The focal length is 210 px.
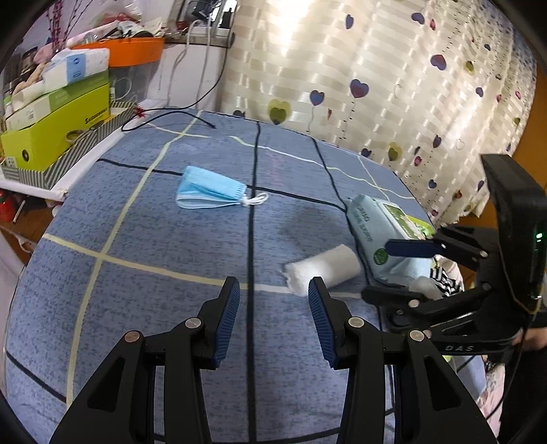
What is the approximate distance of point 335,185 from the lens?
0.41 m

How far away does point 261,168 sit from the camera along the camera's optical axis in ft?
1.17

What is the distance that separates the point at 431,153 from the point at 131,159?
1063mm

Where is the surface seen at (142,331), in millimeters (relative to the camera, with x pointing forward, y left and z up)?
(140, 111, -88)

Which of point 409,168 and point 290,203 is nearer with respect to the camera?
point 290,203

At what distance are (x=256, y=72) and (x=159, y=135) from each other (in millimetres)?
317

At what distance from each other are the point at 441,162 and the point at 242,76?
0.91 m

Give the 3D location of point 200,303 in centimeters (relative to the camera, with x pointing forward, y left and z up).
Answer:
(17.8, 6.6, -6.9)

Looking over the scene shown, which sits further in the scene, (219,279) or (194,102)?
(194,102)

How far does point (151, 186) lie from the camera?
0.25m

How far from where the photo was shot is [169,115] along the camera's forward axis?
0.41 m

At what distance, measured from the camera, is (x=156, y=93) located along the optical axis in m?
0.51

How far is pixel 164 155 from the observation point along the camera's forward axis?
301 mm

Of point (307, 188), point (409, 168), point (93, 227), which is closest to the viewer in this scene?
point (93, 227)

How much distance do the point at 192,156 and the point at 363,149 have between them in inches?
22.96

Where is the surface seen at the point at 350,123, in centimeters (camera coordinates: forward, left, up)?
(61.8, -26.9, 36.3)

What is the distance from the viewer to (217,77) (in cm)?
50.4

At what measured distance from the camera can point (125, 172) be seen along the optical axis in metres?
0.25

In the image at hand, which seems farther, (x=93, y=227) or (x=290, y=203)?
(x=290, y=203)

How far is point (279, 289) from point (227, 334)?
0.13 metres

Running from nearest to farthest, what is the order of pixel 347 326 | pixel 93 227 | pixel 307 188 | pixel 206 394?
pixel 347 326 < pixel 206 394 < pixel 93 227 < pixel 307 188

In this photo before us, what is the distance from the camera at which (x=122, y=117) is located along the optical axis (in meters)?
0.34

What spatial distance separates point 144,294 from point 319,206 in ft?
0.91
